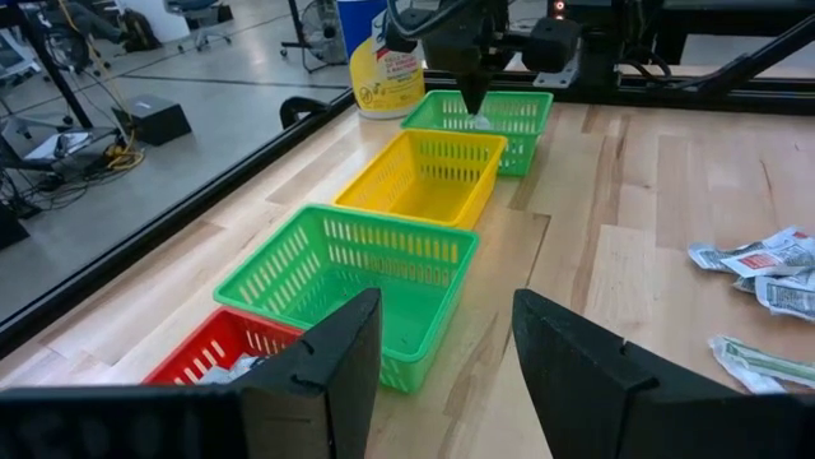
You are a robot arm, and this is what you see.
Someone sharing the camera's viewpoint is told to glance toward the small packet near (708, 256). With 12 o'clock straight ahead, should they glance nearer 9 o'clock or 3 o'clock?
3 o'clock
Sliding the red plastic bin near (236, 332) straight sideways out of the frame, which way is the shorter trip, right or left?
left
